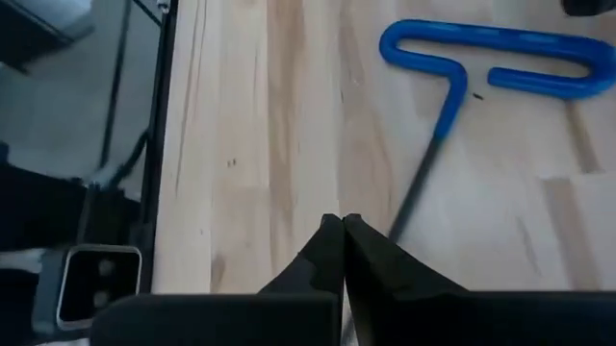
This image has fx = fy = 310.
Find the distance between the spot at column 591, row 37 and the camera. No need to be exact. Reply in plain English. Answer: In camera coordinates, the spot at column 591, row 37 has a depth of 13 cm.
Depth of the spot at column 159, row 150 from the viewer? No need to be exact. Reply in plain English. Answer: The range from the camera to the spot at column 159, row 150 is 24 cm.
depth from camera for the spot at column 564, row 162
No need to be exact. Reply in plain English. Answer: Looking through the camera, the spot at column 564, row 162 is about 13 cm away.
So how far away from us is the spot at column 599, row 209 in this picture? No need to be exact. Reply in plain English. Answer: From where the picture was taken, the spot at column 599, row 209 is about 12 cm away.
